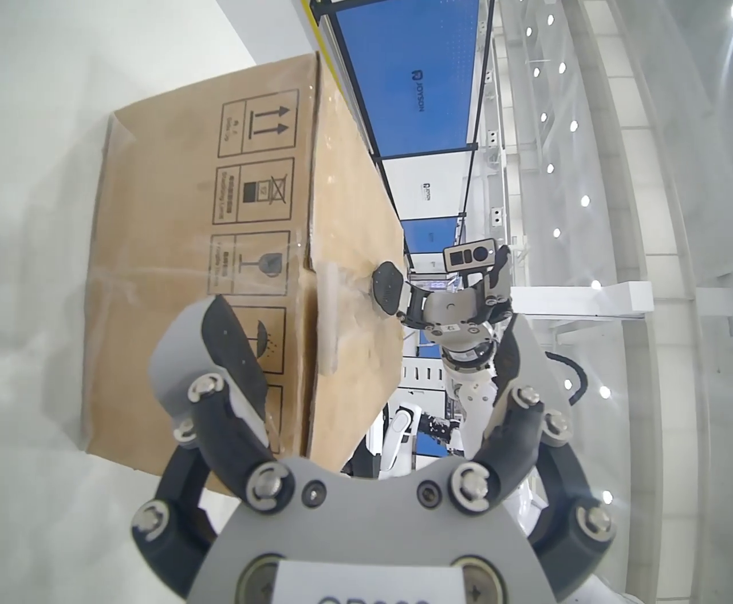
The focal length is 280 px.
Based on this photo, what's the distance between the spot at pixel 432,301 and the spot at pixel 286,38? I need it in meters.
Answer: about 1.94m
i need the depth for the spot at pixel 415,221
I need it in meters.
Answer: about 4.22m
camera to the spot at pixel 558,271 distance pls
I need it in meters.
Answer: about 5.84m
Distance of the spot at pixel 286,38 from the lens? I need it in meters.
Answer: about 1.43m
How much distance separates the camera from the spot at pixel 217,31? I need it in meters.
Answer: about 0.26m
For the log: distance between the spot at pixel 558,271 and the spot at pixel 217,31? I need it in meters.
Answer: about 6.96m
